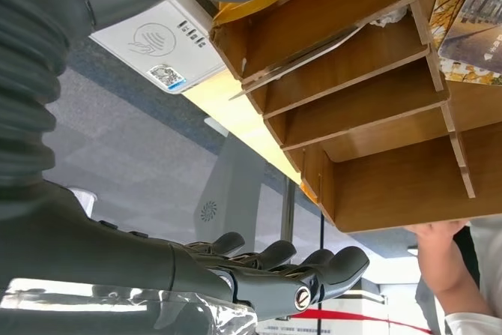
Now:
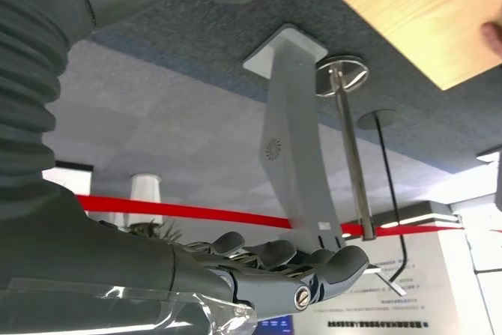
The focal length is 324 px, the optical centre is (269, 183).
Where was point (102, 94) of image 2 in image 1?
[54, 107]
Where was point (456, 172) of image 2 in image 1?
[388, 257]
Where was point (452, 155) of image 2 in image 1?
[386, 242]
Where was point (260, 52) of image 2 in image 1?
hidden
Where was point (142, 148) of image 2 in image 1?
[85, 166]
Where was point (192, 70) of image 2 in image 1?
[153, 110]
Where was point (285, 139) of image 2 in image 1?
[221, 204]
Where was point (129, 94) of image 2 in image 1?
[84, 113]
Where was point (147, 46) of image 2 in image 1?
[112, 77]
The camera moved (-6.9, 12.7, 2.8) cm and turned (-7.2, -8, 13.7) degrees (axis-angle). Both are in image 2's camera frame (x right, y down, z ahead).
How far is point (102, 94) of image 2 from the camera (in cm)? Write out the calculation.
Same point in image 1: (54, 107)
Lens distortion: small
Corrected for the turn = (54, 107) rotated by (7.2, 8, -13.7) degrees = (94, 117)
Shift in y = 117 − 94 = 23 px
Pixels from centre = 117 − 183 = -66 px
Depth = (focal length × move down − pixels from centre × move ahead) ÷ shift = (324 × 12.7 − (-66) × 2.8) ÷ 23 = (4114.8 − (-184.8)) ÷ 23 = 4299.6 ÷ 23 = 186.9 cm
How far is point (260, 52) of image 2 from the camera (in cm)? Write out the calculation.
Same point in image 1: hidden, so can't triangulate
Depth ≈ 159.7 cm
